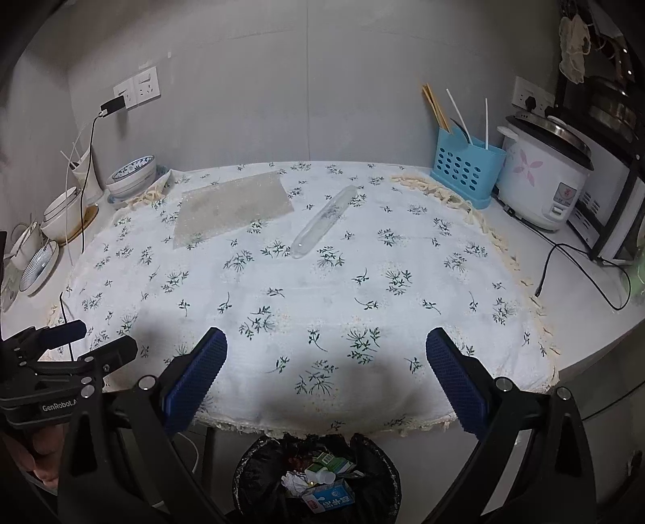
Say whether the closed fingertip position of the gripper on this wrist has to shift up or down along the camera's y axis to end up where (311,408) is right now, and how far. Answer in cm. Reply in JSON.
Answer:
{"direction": "down", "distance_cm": 9.7}

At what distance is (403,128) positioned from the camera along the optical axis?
0.512 metres

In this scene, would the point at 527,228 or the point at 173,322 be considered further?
the point at 527,228

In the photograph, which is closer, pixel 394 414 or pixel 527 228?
pixel 394 414

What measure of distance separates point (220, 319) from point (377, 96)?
21.04 inches

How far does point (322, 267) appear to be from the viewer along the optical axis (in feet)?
1.089

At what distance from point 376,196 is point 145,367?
1.539ft

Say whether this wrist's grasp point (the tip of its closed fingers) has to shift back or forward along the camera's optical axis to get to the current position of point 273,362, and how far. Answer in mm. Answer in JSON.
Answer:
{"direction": "forward", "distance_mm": 107}

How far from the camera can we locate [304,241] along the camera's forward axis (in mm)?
367

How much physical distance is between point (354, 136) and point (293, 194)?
0.731 ft

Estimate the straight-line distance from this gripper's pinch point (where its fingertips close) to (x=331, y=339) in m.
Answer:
0.136

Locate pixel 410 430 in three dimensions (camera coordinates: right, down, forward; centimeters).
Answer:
(8.9, 18.3, 21.6)

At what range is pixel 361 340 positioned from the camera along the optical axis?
256 mm

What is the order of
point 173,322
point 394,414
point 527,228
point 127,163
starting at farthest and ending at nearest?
1. point 127,163
2. point 527,228
3. point 173,322
4. point 394,414

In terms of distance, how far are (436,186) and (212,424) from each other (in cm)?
55.9

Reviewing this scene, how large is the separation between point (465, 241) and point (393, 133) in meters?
0.320

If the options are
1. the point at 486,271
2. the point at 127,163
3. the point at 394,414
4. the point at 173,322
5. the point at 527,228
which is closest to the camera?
the point at 394,414

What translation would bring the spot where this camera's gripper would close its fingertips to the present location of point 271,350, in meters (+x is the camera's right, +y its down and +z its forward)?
(-0.061, 0.056, 0.116)

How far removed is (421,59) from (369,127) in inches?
8.57

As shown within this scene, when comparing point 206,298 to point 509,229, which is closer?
point 206,298

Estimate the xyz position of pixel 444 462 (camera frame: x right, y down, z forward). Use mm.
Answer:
(476, 819, 689)

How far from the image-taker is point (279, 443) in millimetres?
343

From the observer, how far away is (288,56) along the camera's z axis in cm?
39.3

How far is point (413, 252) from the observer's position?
0.352 m

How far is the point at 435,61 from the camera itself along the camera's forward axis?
1.239ft

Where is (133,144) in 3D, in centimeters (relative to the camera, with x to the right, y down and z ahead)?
(-56.2, -34.0, 49.0)

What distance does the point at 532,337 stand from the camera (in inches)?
9.34
